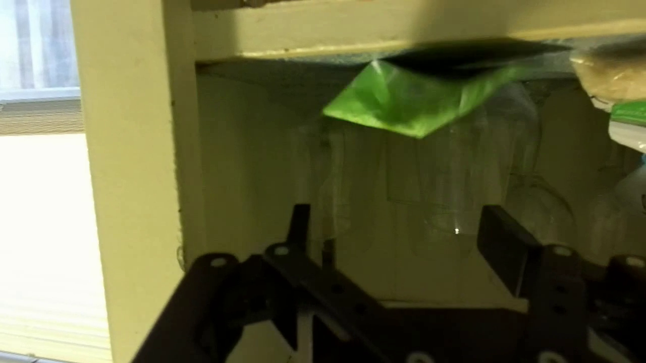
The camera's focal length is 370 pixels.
> Of the two, the green cloth located at (x=418, y=104) and the point at (x=418, y=238), which is closest to the camera?
the green cloth located at (x=418, y=104)
> Camera distance of the point at (x=615, y=63)? Measure in millimetres. No need to be exact.
176 mm
> Relative to the camera, is the point at (x=550, y=181) farther off than the point at (x=569, y=271)?
yes
> Which one's further back, the point at (x=282, y=121) or the point at (x=69, y=128)?
the point at (x=69, y=128)
> Depth reading at the point at (x=46, y=339)? Measure in millimetres. No need to be exact.
662 mm
> Let me check the distance from the point at (x=418, y=238) to the green cloth located at (x=418, y=104). Measure in millimetres. No need to be exact.
301 mm
